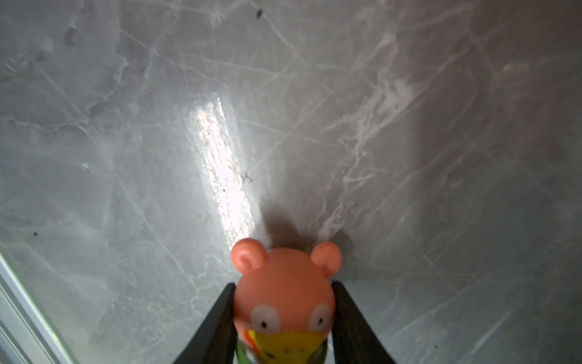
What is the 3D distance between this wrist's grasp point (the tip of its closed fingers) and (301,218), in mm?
33

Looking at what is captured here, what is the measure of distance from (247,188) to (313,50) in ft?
0.20

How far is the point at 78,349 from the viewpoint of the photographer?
151 mm

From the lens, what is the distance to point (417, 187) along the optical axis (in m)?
0.09

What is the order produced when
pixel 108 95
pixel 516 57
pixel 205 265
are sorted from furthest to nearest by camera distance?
pixel 205 265, pixel 108 95, pixel 516 57

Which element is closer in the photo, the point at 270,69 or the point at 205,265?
the point at 270,69

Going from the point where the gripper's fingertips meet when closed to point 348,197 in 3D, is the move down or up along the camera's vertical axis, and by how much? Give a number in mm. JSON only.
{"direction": "up", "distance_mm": 42}

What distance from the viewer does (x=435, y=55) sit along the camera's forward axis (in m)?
0.07

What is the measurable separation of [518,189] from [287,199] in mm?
93

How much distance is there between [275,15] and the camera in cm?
7.4

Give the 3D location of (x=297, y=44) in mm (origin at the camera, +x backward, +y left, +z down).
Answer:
(-76, -5, -46)

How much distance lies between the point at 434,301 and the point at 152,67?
0.17 meters

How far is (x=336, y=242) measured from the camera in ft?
0.32

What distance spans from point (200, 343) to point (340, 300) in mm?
51

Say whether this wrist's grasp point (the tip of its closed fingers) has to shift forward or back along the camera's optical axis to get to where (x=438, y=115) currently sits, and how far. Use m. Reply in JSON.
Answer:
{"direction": "back", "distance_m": 0.017}

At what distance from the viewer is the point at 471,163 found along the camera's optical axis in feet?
0.27

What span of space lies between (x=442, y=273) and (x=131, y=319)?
18.4 centimetres

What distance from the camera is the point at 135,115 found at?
0.301 feet

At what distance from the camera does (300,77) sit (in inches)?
3.11

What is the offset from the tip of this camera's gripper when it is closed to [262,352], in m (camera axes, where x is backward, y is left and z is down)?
(0.020, 0.007, 0.009)

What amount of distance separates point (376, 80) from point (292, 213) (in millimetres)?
62

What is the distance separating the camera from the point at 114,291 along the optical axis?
127mm

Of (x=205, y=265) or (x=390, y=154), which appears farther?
(x=205, y=265)

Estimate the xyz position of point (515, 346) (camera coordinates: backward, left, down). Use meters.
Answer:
(-0.104, -0.117, 0.081)

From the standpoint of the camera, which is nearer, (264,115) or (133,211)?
(264,115)

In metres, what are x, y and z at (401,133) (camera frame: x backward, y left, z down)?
(-0.081, -0.046, -0.016)

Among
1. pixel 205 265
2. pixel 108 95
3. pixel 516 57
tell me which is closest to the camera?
pixel 516 57
